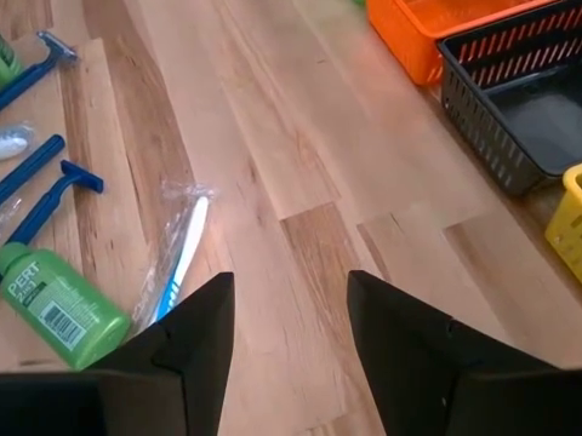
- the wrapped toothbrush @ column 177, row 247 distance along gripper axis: 5.2 inches
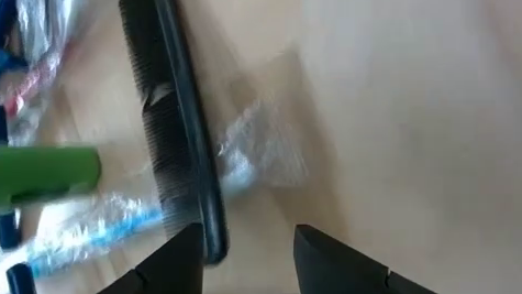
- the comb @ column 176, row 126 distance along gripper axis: 1.8 inches
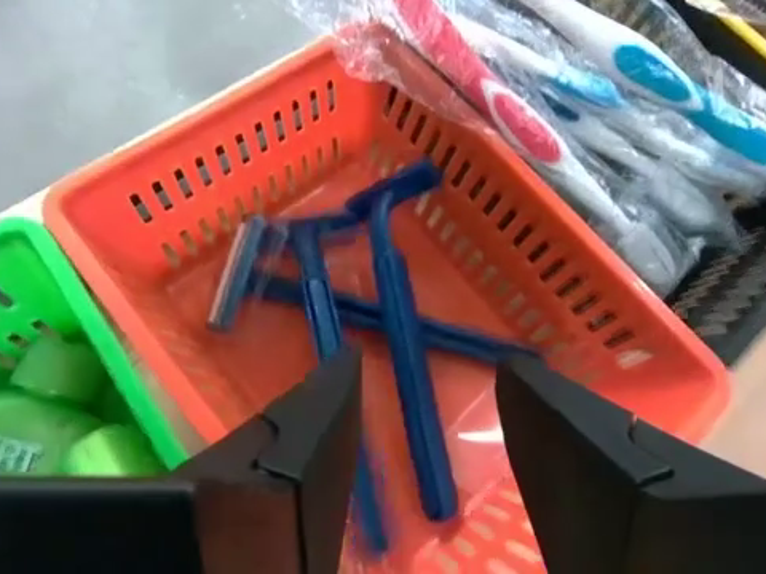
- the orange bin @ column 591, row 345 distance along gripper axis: 2.1 inches
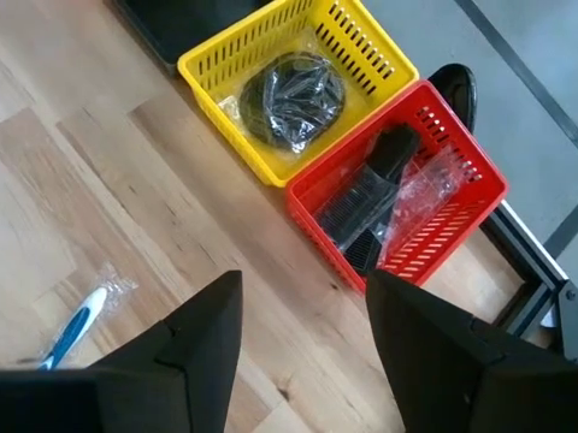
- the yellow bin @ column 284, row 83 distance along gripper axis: 9.3 inches
